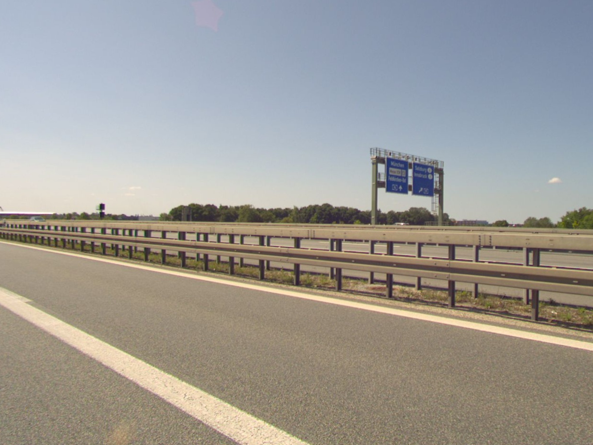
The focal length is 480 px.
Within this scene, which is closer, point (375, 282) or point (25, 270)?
point (375, 282)

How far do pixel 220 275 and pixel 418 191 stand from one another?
5211 centimetres

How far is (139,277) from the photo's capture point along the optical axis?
1195cm

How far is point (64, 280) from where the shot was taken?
11715mm

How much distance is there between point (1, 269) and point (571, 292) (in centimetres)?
1469

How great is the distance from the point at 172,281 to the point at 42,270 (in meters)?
5.26

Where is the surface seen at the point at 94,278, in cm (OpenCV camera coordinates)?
(-488, 130, 1222)

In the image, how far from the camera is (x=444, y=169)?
66.6 meters

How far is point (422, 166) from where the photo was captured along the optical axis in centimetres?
6201

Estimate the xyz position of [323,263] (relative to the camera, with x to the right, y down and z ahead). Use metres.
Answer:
(0.56, 0.78, 9.40)

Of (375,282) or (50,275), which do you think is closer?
(375,282)

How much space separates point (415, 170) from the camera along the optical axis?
6108 centimetres

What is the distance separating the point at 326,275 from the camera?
12.2 m

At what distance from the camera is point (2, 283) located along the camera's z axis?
11.4 metres

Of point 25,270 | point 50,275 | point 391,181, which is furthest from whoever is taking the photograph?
point 391,181

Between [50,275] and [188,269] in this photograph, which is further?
[188,269]

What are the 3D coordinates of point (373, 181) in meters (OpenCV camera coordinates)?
(9.35, -4.81, 56.42)

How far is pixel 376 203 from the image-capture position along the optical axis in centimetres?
5634

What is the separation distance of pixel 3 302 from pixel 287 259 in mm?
5112

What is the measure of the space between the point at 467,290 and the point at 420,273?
3680 mm

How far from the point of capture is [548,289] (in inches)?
239

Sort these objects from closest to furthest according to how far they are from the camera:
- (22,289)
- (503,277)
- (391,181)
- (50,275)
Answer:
(503,277)
(22,289)
(50,275)
(391,181)

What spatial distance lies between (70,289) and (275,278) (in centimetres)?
460
